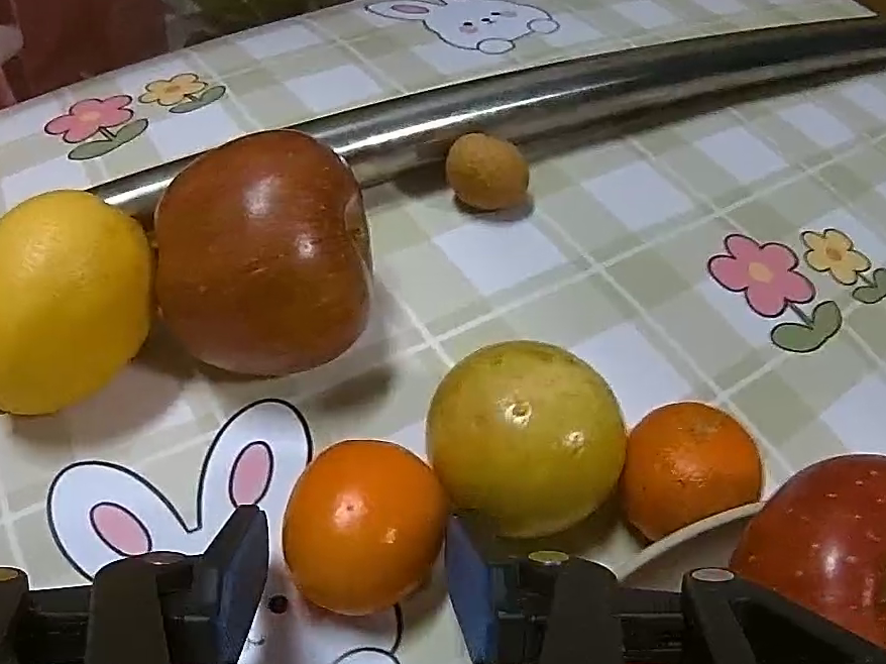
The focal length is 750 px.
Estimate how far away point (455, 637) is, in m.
0.160
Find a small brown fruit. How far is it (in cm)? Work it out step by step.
Position in the image: (487, 175)
Edge pixels: (446, 172), (529, 172)
Size in the image = 529 - 446 = 83 px
Real size ≈ 2.9 cm
Depth = focal length × real size / size in the image = 750 × 2.9 / 83 = 26.2 cm
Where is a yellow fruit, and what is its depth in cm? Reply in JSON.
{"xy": [56, 298], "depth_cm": 17.3}
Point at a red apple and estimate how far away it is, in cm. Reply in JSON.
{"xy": [858, 539], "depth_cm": 10.7}
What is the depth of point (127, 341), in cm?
19.0
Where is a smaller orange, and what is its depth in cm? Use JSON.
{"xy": [364, 521], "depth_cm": 14.6}
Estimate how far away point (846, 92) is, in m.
0.320
